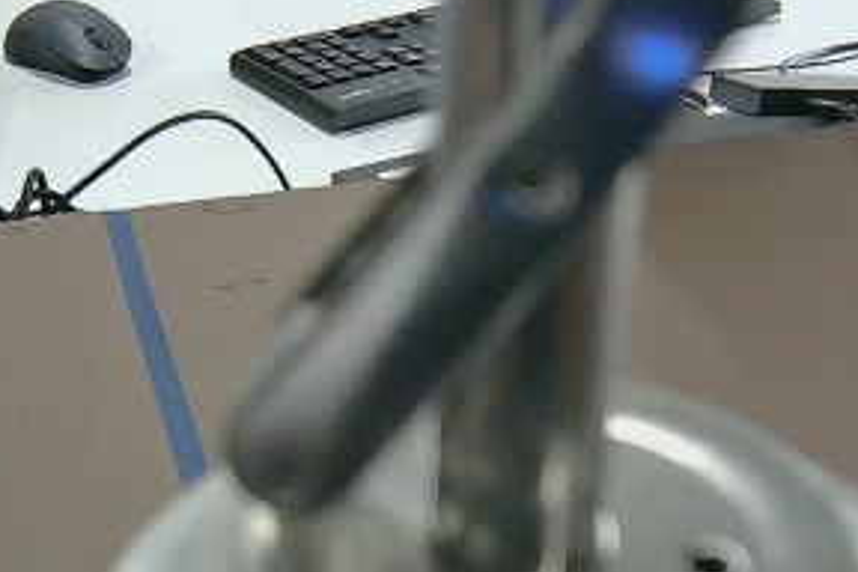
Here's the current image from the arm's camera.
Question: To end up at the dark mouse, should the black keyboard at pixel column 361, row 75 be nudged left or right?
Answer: Left

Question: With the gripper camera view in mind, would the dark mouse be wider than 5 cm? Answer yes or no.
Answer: Yes

